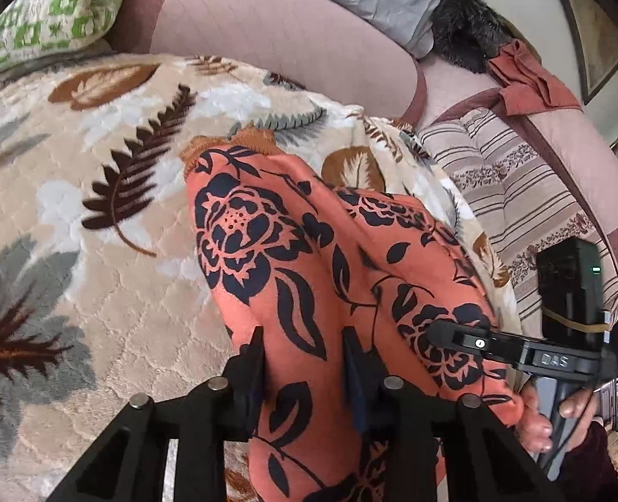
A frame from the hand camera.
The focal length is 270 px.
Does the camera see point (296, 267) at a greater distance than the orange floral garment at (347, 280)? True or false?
False
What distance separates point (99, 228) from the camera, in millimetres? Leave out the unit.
137
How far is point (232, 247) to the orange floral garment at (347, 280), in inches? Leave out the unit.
3
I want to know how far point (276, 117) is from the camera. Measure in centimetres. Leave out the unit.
32
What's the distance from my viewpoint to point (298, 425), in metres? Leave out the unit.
0.08
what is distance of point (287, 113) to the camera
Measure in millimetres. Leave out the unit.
338
